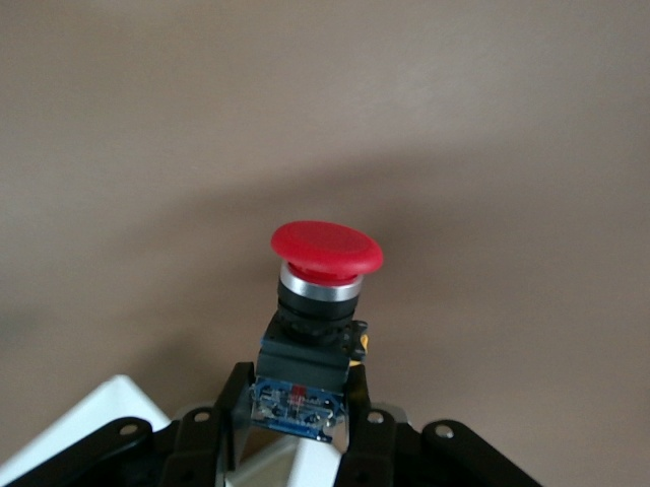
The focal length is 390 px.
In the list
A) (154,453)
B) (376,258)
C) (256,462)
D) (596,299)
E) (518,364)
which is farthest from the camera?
(256,462)

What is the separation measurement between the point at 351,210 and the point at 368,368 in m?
0.189

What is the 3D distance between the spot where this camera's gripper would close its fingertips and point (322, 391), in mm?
23

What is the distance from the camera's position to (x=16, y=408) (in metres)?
0.554

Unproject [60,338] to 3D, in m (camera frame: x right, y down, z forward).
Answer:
(-0.349, 0.122, 0.509)

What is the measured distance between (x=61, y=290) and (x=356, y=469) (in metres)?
0.524

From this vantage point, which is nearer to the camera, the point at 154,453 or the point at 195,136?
the point at 154,453

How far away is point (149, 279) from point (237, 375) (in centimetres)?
36.7

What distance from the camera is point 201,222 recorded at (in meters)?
0.436

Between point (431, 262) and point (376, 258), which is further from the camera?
point (431, 262)

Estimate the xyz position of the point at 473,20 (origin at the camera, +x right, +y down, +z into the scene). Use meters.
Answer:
(0.130, -0.199, 0.345)

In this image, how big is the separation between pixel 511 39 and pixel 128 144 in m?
0.393

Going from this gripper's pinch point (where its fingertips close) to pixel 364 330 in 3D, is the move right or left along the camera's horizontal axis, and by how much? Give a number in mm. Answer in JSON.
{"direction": "right", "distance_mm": 26}

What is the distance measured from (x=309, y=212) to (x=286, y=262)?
281mm

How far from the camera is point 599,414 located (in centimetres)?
43.7

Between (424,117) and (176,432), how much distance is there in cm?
34.2

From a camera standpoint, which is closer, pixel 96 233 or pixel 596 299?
pixel 596 299

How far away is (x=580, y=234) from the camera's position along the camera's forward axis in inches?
15.16

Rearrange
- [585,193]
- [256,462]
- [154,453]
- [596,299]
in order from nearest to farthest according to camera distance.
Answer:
[154,453] → [585,193] → [596,299] → [256,462]

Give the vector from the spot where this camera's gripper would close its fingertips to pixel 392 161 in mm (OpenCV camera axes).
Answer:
(75, -142, 226)

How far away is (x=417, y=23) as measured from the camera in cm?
35.2

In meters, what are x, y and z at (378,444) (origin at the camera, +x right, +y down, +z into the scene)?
(0.013, 0.053, 0.104)

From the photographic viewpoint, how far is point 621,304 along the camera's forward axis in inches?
15.71

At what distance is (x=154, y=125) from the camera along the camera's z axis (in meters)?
0.412

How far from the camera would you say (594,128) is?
1.169 ft

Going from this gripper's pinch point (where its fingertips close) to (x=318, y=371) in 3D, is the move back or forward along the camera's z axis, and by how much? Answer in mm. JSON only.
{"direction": "back", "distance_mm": 23}

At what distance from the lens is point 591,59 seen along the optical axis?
341mm
